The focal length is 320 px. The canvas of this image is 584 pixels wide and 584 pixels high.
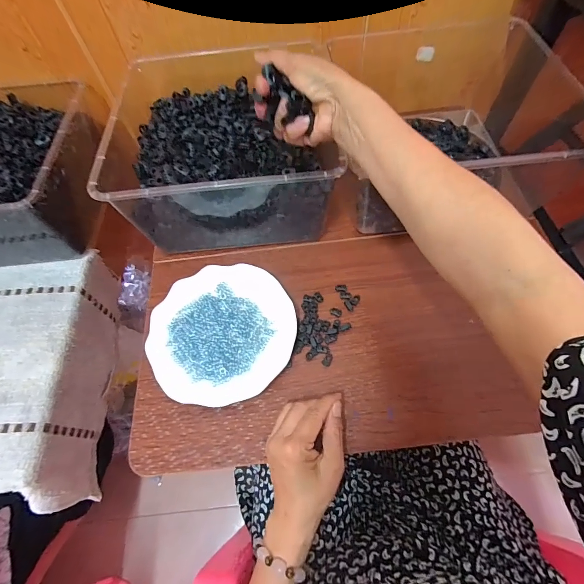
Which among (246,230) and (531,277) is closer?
(531,277)

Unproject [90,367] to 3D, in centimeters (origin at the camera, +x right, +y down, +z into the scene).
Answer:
(-31.6, 11.8, 50.6)

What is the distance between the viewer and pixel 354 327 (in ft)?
1.385

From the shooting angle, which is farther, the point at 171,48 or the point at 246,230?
the point at 171,48

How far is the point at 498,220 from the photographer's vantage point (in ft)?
0.791

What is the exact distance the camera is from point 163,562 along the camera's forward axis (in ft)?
2.381

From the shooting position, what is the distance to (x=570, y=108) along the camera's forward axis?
468 mm

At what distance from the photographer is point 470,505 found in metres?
0.408

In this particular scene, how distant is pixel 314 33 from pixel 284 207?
0.319 meters

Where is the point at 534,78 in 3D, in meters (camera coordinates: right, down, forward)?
(0.373, -0.328, 0.497)

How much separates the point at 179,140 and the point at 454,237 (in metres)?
0.406

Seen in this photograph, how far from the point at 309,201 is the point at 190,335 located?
0.229 metres

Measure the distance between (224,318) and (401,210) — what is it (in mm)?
250

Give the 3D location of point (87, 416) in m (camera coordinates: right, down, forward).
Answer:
(-0.311, 0.189, 0.492)

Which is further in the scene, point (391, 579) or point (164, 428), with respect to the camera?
point (164, 428)

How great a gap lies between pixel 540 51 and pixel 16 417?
880 mm

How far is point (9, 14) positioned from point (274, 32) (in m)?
0.378

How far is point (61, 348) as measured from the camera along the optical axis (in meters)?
0.460

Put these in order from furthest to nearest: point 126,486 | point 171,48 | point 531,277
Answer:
point 126,486 → point 171,48 → point 531,277

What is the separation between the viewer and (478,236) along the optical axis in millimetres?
250

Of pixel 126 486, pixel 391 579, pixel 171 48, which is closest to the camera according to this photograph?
pixel 391 579

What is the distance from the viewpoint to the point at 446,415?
14.23 inches

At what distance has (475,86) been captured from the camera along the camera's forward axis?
0.588m
